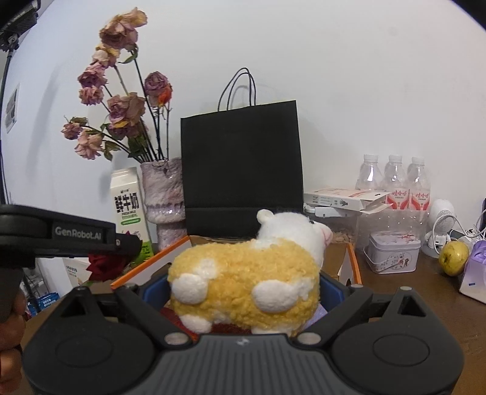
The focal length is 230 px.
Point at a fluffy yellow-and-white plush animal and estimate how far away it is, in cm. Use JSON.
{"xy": [245, 282], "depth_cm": 10.4}
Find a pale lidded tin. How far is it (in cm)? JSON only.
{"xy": [393, 255], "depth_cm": 35.9}
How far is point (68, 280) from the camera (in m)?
1.005
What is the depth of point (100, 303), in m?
0.076
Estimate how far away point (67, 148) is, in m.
0.735
